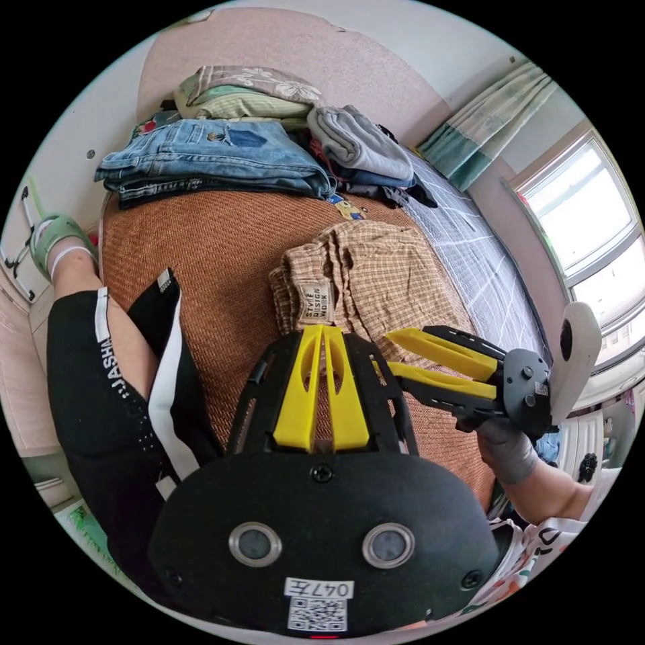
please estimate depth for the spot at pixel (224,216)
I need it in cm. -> 23.1
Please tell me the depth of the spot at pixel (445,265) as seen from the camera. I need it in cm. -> 46.3
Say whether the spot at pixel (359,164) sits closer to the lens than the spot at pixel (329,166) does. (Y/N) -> Y
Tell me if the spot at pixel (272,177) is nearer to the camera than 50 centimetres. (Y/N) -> Y
